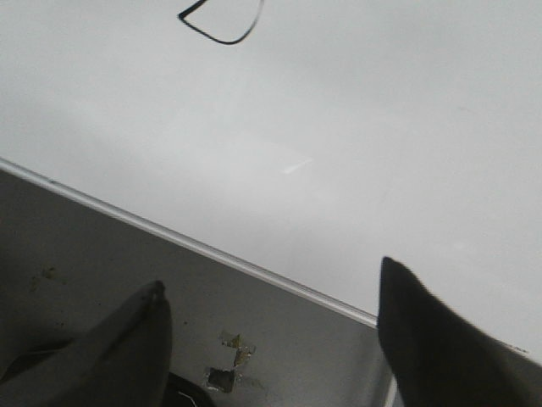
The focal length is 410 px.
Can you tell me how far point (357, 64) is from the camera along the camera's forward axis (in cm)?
30.8

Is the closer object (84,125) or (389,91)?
(389,91)

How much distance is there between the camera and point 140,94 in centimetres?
38.7

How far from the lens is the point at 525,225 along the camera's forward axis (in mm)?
336

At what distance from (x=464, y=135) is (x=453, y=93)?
3.4 cm

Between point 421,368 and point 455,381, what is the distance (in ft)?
0.05

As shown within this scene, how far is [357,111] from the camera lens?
325 mm

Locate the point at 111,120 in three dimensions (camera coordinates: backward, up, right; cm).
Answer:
(-41.4, 7.3, -16.2)

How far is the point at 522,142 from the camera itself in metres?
0.30

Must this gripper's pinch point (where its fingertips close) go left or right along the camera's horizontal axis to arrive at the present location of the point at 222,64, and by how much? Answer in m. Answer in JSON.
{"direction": "left", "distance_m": 0.043}

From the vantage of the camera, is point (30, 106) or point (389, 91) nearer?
point (389, 91)

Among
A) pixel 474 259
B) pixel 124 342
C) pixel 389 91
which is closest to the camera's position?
pixel 124 342

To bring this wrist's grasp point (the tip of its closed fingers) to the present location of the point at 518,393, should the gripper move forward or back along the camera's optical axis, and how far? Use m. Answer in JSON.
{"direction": "back", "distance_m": 0.055}

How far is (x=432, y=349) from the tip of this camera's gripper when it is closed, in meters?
0.05

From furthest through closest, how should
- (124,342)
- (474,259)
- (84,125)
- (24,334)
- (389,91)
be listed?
(24,334) → (84,125) → (474,259) → (389,91) → (124,342)

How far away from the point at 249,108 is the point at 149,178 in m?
0.15

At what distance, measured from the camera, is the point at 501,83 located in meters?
0.29

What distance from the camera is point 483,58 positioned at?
282 mm

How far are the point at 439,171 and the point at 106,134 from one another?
320mm

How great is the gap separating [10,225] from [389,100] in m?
0.97

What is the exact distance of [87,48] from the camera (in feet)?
1.27

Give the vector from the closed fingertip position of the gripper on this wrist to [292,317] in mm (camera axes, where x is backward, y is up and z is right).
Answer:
(-851, -255, 42)

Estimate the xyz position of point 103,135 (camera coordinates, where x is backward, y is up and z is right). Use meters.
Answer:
(-0.426, 0.061, -0.174)

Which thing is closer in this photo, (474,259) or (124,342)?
(124,342)

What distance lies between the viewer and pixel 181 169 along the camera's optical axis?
413mm

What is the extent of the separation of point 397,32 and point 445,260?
203mm

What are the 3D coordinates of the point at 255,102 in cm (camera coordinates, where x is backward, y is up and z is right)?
(-34.7, 7.7, -1.6)
